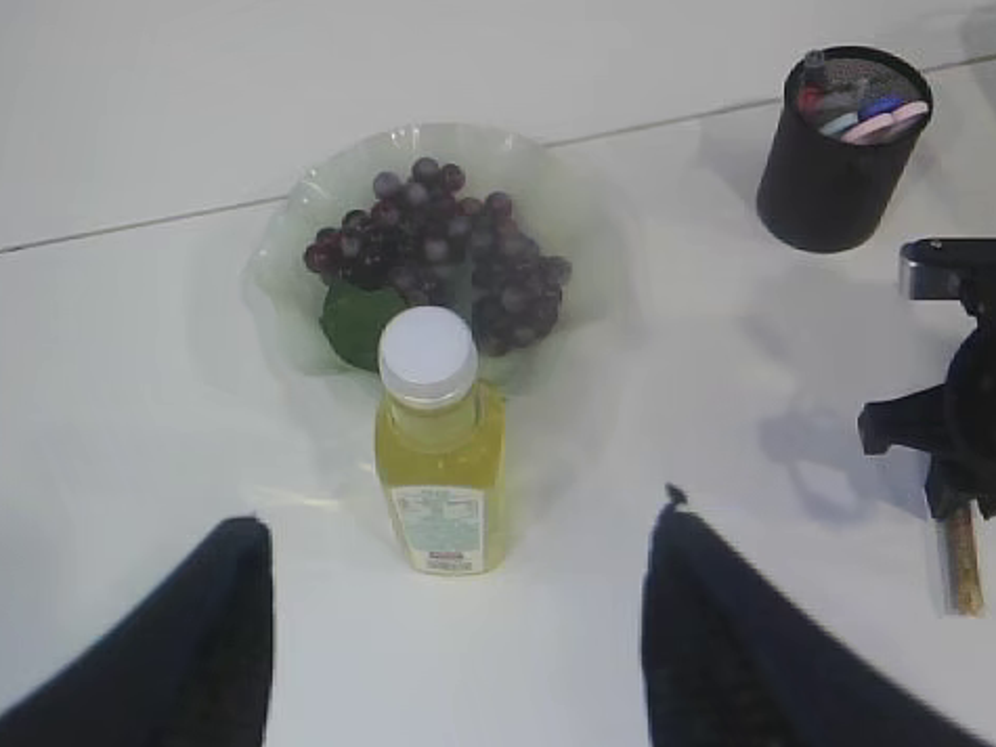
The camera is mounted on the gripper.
Q: Along the approach vector, what's the offset from the TCP to the bottle at pixel (439, 458) in centimetres? Tell me briefly.
A: About 30.4 centimeters along the axis.
Q: Could you work out how far sideways the hand must move to line up with the bottle at pixel (439, 458) in centimetres? Tell me briefly.
A: My estimate is 0.4 centimeters to the left.
